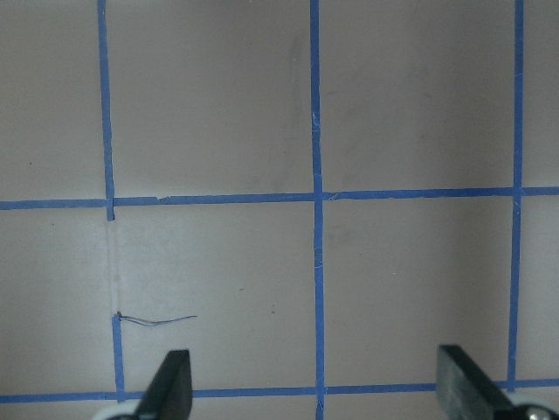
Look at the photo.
[INFO] the point at column 17, row 381 z-depth: 49.9 centimetres
[INFO] camera-to-point at column 503, row 50 distance: 47.1 centimetres
[INFO] the point at column 389, row 377 → the point at column 17, row 381 length: 46.0 centimetres
[INFO] measured depth of the point at column 389, row 377: 50.3 centimetres
[INFO] measured depth of the point at column 378, row 108: 47.5 centimetres
[INFO] distance the point at column 91, row 179 to the point at column 185, row 180: 11.1 centimetres
